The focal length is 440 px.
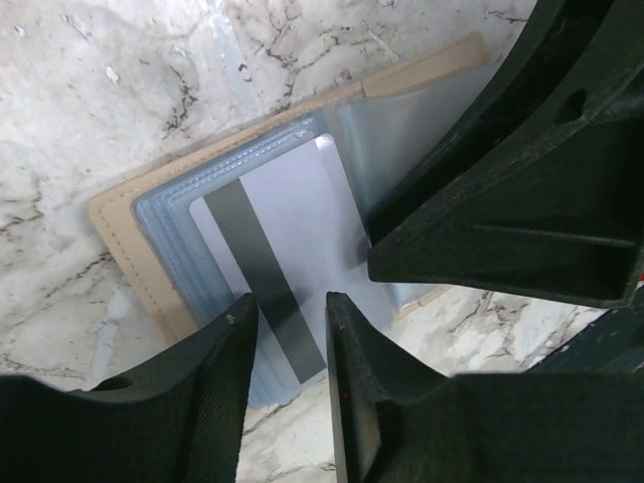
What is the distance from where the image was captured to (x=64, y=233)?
0.431ft

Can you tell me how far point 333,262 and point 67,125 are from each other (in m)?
0.098

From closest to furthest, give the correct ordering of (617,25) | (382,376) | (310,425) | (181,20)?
(382,376) → (617,25) → (181,20) → (310,425)

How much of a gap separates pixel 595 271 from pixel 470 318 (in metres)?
0.091

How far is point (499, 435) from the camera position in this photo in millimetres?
31

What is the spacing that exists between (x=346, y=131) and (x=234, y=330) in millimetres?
86

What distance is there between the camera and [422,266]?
0.499 ft

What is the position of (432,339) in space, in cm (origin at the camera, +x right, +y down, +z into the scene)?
(5.5, 4.9, 21.7)

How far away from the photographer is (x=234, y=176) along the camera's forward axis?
142 millimetres

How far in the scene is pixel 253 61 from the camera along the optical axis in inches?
5.64

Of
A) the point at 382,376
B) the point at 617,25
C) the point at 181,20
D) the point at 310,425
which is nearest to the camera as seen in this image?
the point at 382,376

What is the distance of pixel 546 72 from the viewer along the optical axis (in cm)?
13.5

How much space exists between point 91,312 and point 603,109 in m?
0.158

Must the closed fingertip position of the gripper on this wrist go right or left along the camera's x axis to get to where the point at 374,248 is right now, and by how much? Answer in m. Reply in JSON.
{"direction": "right", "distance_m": 0.029}

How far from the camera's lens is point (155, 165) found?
0.138 meters

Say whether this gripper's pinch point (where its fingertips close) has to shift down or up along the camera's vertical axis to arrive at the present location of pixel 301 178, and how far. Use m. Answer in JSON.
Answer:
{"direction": "up", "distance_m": 0.042}

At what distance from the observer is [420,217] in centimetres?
14.2

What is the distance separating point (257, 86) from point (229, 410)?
10.4 cm

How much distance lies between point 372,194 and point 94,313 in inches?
4.20

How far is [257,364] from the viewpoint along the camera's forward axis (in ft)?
0.538

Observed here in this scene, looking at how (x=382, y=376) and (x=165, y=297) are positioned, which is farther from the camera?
(x=165, y=297)

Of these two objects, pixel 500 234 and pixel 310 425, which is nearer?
pixel 500 234

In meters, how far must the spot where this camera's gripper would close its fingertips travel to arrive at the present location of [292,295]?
0.014

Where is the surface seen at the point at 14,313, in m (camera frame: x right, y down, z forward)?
(-0.095, 0.022, 0.131)

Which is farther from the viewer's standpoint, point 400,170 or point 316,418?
point 316,418

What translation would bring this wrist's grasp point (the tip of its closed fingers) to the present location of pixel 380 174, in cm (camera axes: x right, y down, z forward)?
(3.3, -4.6, 1.9)

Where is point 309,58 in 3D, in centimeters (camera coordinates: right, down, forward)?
(-0.4, -6.3, 15.2)
